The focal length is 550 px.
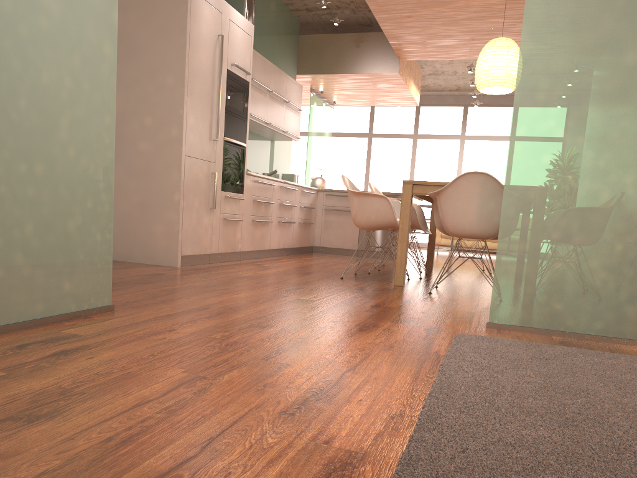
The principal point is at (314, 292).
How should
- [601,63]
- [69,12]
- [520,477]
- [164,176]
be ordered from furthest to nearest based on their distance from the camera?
[164,176], [601,63], [69,12], [520,477]

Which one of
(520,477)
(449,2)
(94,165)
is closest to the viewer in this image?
(520,477)

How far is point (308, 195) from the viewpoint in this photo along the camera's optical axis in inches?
288

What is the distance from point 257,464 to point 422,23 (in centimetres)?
645

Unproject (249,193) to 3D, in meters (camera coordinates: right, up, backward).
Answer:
(-0.67, 1.01, -5.60)

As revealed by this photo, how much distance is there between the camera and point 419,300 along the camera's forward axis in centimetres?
351

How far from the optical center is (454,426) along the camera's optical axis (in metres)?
1.26

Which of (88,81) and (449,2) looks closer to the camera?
(88,81)

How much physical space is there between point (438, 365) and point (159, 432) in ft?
3.45

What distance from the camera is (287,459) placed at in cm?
107

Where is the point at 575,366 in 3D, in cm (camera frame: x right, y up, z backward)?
(92, -26, -194)

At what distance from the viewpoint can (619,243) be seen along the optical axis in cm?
249

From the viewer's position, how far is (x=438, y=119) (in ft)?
39.2

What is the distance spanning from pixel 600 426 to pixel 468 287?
3321mm

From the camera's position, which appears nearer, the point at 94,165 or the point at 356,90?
the point at 94,165

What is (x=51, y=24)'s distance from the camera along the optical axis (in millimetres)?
1959

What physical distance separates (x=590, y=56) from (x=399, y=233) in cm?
196

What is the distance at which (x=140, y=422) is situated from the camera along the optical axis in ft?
3.95

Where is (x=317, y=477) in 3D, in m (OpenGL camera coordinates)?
(0.01, -0.34, -1.01)

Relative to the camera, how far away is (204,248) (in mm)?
4869

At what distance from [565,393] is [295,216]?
18.3 feet

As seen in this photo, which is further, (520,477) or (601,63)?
(601,63)

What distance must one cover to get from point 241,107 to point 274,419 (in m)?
4.53
